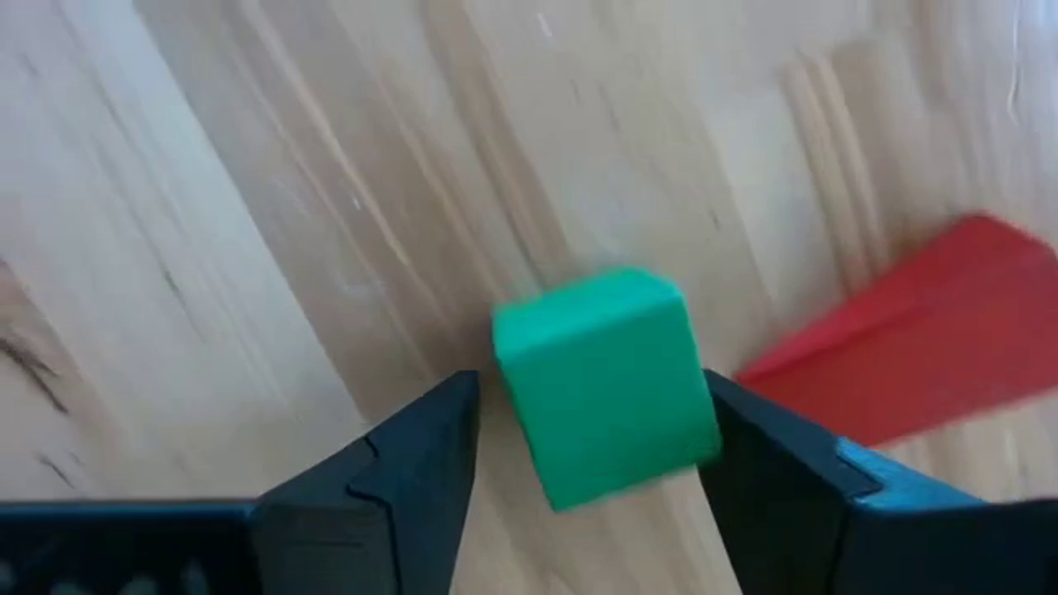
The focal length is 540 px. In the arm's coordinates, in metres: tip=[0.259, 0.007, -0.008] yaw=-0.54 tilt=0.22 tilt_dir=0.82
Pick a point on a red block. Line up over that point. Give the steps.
Red block: pixel (934, 347)
Going straight down, the gripper lands at: (591, 390)
Error right in the picture ≈ 0.069 m
Error up in the picture ≈ 0.009 m
Picture right, in the arm's axes = (cos(yaw), sin(yaw)) = (cos(-0.54), sin(-0.54)) = (0.858, -0.514)
Picture up, in the arm's axes = (-sin(yaw), cos(yaw)) = (0.514, 0.858)
Move = error right × picture right + error up × picture up = 0.069 × (0.858, -0.514) + 0.009 × (0.514, 0.858) = (0.064, -0.028) m
Goal = tip + move = (0.259, 0.007) + (0.064, -0.028) = (0.323, -0.021) m
Length of the move = √(0.064² + (-0.028)²) = 0.070 m
Lined up to begin with (within 0.02 m)? 0.070 ≥ 0.02, so no
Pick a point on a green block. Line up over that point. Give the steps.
Green block: pixel (597, 349)
Going straight down, the gripper lands at: (591, 390)
Error right in the picture ≈ -0.002 m
Error up in the picture ≈ 0.014 m
Picture right, in the arm's axes = (cos(yaw), sin(yaw)) = (cos(-0.54), sin(-0.54)) = (0.858, -0.514)
Picture up, in the arm's axes = (-sin(yaw), cos(yaw)) = (0.514, 0.858)
Move = error right × picture right + error up × picture up = -0.002 × (0.858, -0.514) + 0.014 × (0.514, 0.858) = (0.005, 0.013) m
Goal = tip + move = (0.259, 0.007) + (0.005, 0.013) = (0.264, 0.020) m
Length of the move = √(0.005² + 0.013²) = 0.014 m
Lined up to begin with (within 0.02 m)? 0.014 < 0.02, so yes
